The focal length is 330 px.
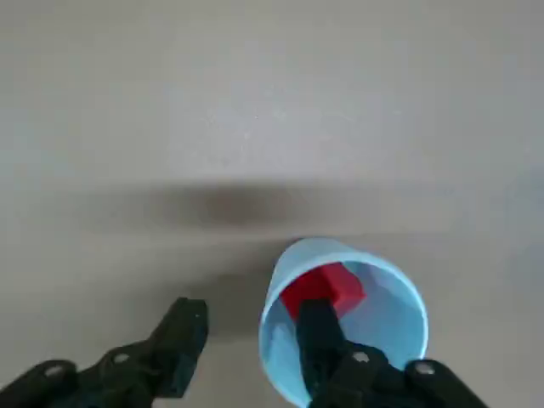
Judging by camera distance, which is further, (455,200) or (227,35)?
(455,200)

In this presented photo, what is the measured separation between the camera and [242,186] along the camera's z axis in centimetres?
21.8

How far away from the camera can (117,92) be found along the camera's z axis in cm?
20.6

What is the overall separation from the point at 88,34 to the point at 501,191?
0.959ft

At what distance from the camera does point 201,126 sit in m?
0.212

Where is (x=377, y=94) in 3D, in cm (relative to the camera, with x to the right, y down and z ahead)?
(6.8, -7.5, 21.6)

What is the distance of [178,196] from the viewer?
21.6 cm

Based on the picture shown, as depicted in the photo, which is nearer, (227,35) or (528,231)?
(227,35)

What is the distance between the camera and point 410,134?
8.68 inches

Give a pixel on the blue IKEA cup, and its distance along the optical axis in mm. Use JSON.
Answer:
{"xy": [387, 326], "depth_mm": 172}

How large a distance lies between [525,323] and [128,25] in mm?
343

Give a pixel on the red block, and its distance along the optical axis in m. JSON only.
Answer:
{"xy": [331, 288], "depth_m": 0.174}

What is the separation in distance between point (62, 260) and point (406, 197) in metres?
0.235

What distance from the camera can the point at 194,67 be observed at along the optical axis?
0.680 ft

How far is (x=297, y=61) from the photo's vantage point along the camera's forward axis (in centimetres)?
21.1

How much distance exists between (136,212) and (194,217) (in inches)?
1.48

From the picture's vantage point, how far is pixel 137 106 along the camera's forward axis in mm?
208

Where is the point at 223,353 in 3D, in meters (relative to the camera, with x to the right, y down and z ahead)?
(-0.036, 0.102, 0.230)
